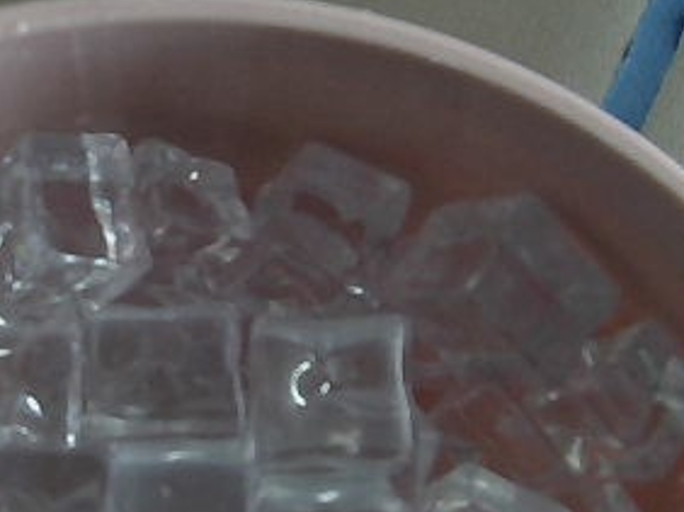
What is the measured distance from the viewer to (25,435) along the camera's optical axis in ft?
0.555

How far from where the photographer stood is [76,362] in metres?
0.170

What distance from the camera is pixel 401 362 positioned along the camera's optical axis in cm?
17.9

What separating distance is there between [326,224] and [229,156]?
0.76 inches

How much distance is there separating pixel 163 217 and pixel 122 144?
1.3cm

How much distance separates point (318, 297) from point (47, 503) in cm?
5.4

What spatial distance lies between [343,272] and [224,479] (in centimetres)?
3.8

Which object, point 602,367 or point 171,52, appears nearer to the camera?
point 171,52

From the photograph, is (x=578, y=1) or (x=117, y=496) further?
(x=578, y=1)

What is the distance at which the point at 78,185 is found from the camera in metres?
0.173

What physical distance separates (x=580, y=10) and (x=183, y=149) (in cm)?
10.7

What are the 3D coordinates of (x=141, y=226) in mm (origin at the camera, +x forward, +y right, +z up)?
(177, -32, 5)

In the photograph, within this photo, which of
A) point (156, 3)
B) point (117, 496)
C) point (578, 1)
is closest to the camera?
point (156, 3)

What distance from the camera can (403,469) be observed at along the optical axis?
17.9 cm

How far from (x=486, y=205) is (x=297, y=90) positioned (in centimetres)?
3.6

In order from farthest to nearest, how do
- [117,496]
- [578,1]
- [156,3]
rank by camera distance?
[578,1] > [117,496] > [156,3]

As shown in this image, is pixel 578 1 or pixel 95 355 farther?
pixel 578 1

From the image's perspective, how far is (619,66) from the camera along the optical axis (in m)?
0.251

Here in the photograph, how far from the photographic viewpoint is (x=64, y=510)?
0.557ft

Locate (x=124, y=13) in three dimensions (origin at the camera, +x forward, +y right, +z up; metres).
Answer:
(0.127, -0.025, 0.028)

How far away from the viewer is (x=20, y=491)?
169mm

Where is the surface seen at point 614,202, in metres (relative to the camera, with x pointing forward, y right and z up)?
(0.156, 0.036, 0.007)

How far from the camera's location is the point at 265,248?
18.1cm
